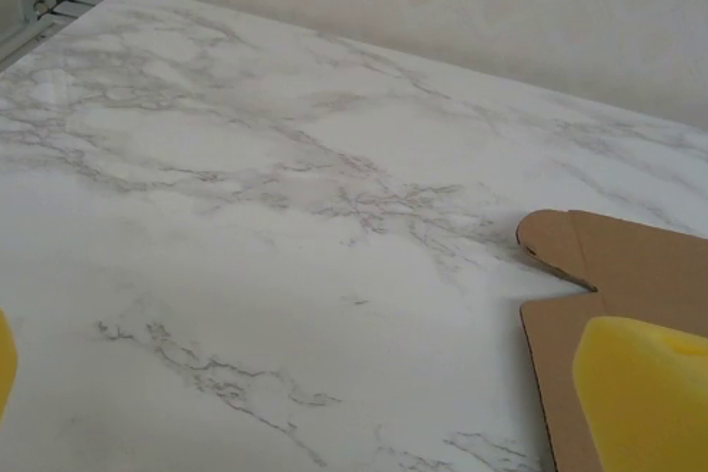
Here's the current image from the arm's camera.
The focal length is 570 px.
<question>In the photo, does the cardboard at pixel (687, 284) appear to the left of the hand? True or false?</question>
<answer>false</answer>
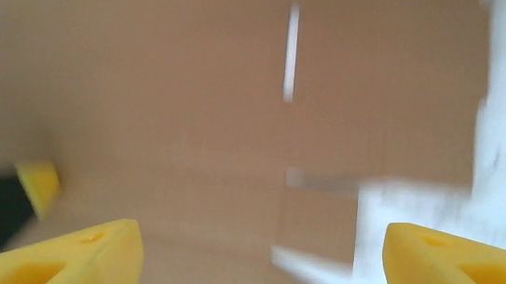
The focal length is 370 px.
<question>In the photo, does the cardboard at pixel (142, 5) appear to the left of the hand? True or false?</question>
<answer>true</answer>
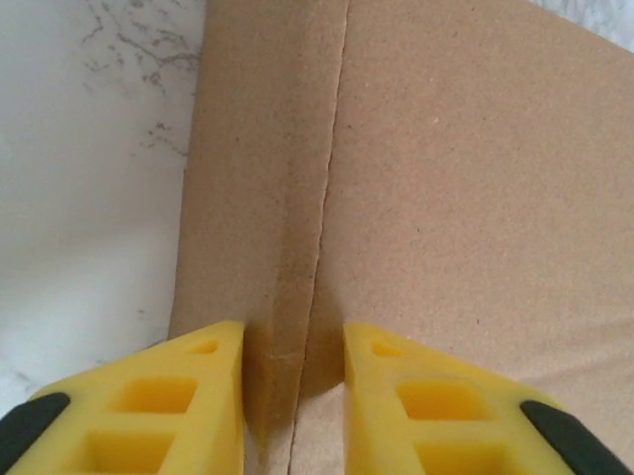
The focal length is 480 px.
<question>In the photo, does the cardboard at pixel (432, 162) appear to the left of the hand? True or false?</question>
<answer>false</answer>
